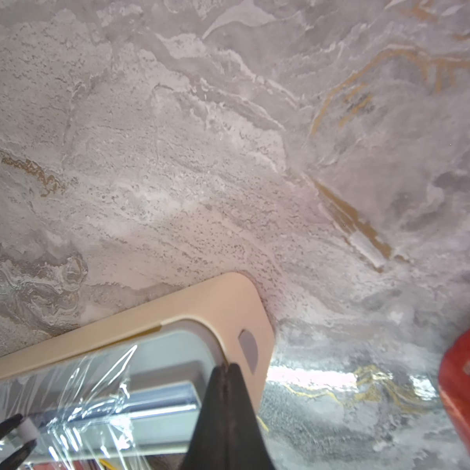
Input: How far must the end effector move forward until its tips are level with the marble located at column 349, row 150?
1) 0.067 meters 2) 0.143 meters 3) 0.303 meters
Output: 1
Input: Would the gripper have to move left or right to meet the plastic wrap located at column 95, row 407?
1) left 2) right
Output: 1
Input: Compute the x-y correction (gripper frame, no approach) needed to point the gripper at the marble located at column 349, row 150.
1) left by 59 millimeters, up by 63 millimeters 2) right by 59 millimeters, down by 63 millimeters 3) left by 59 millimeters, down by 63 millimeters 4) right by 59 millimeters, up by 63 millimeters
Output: 4
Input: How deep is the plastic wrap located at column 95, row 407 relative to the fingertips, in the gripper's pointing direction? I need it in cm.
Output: 0.9 centimeters.
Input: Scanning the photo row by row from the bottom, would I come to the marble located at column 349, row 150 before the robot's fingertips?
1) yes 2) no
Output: 2
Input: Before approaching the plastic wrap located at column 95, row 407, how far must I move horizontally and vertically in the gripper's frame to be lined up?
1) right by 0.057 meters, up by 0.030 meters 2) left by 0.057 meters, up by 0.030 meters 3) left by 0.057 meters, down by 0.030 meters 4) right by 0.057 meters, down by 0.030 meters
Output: 3
